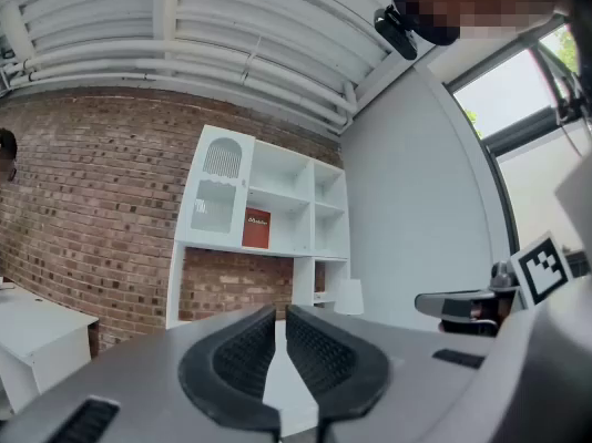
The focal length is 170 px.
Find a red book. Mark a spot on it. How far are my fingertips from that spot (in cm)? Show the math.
Where the fingertips would meet: at (291, 298), depth ≈ 11.0 cm
Red book: at (256, 227), depth ≈ 101.0 cm
Forward = object depth - fingertip depth = 101.0 - 11.0 = 90.0 cm
Right of the fingertips ≈ -14.9 cm
Down from the fingertips ≈ -1.7 cm
Total distance = √(forward² + right² + down²) = √(90.0² + (-14.9)² + (-1.7)²) = 91.2 cm
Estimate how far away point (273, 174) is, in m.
1.222
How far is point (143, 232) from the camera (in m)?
0.867
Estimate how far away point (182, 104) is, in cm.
115.0
